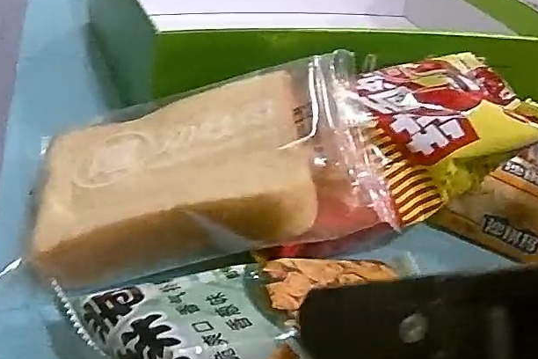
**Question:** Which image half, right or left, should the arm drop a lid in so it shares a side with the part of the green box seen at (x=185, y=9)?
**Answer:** left

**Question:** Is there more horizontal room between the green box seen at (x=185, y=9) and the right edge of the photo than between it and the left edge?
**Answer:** yes

